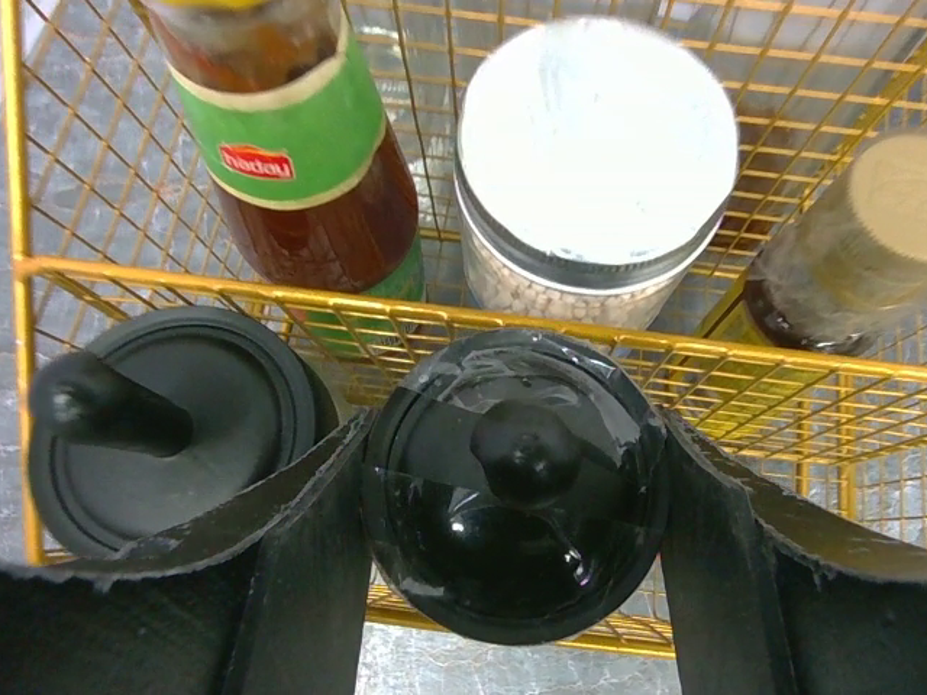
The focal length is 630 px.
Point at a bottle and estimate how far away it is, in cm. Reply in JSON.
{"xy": [283, 104], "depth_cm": 11.3}
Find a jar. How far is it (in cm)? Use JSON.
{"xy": [598, 126], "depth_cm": 12.1}
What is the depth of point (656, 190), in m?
0.118
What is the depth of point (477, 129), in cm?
12.1
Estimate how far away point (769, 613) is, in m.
0.075
